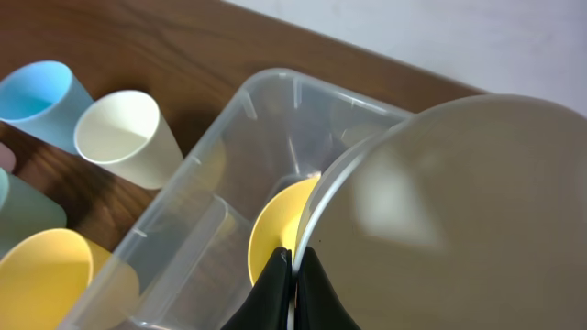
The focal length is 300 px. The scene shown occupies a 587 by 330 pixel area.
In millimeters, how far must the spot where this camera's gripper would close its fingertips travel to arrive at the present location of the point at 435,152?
75

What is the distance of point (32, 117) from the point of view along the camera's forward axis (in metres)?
0.27

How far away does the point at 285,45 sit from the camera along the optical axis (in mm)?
404

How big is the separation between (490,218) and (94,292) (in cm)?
19.2

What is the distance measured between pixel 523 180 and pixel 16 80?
41.4 cm

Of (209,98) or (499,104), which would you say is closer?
(499,104)

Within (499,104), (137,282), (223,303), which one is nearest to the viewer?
(499,104)

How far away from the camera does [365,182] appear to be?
0.386 ft

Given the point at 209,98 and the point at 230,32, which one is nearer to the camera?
the point at 209,98

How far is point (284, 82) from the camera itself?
0.20 metres

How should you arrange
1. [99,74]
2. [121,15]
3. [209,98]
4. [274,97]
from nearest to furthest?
[274,97] → [209,98] → [99,74] → [121,15]

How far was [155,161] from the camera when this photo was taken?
26.2 cm

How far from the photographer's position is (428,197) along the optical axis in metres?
0.13

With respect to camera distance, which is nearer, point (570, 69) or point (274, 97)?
point (274, 97)

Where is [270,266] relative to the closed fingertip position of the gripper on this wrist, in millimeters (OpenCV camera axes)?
(-5, -7, -14)

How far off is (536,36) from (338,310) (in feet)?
1.09

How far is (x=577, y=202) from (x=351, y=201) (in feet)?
0.32

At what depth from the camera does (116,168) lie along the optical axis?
0.25 metres

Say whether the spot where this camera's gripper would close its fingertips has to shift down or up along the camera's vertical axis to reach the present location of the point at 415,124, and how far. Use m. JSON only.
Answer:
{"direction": "up", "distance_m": 0.050}

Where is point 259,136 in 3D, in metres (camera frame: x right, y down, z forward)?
(-0.023, -0.020, 0.218)

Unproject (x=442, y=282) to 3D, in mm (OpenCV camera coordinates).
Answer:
(71, 56, 139)

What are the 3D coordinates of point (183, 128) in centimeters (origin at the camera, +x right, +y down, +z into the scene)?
(-12.6, -4.1, 35.1)

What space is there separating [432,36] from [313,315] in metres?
0.35

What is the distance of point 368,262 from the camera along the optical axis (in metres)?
0.13

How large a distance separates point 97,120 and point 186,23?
0.24 meters

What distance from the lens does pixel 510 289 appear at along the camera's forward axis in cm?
14.0

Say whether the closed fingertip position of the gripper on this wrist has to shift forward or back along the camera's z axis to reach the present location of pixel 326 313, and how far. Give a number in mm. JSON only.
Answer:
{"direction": "back", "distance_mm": 35}
